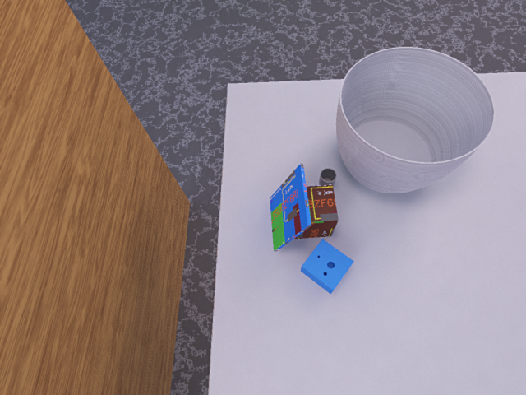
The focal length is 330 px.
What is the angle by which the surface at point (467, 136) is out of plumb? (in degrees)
8 degrees
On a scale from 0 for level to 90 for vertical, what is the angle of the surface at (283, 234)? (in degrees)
66 degrees
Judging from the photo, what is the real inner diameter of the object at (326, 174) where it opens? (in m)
0.029 meters
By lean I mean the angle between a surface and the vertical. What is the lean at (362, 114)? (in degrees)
21 degrees
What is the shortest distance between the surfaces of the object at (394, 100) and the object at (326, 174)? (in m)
0.025 meters
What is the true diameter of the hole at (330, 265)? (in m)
0.013 meters
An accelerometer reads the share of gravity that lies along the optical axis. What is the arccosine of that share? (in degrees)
25 degrees
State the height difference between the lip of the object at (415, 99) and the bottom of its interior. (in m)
0.171 meters
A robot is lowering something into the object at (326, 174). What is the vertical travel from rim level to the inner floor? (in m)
0.037 meters
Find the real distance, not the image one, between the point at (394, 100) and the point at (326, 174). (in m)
0.226 meters
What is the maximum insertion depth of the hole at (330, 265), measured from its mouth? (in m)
0.015 meters
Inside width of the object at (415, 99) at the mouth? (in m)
0.247 meters
